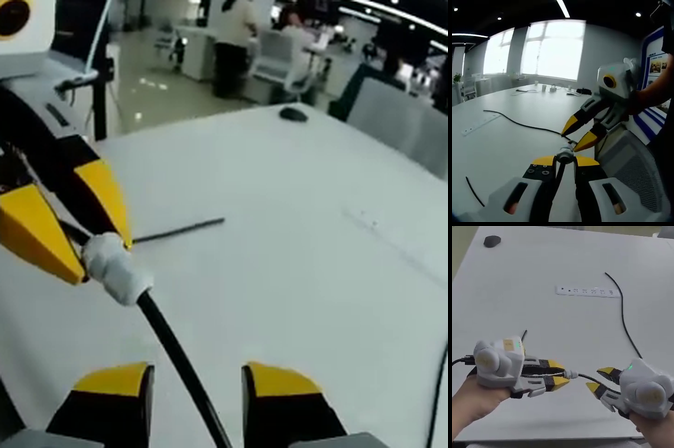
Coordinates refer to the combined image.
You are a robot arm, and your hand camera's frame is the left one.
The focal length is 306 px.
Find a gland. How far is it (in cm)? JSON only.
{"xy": [116, 271], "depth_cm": 11.6}
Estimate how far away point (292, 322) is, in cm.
32.3
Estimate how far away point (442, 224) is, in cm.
55.0
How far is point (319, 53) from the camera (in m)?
2.802
